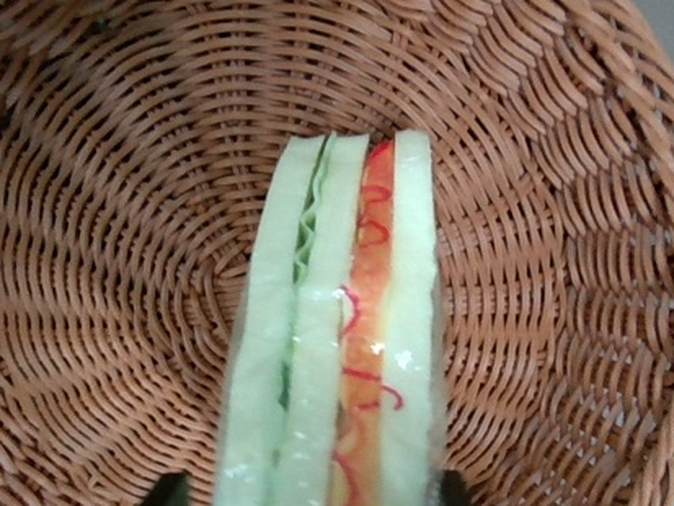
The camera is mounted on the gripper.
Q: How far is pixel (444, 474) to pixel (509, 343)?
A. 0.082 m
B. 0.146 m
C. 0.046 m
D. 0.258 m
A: A. 0.082 m
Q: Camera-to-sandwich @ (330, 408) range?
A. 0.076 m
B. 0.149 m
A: B. 0.149 m
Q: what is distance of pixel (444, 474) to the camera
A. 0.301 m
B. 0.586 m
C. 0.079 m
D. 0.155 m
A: D. 0.155 m
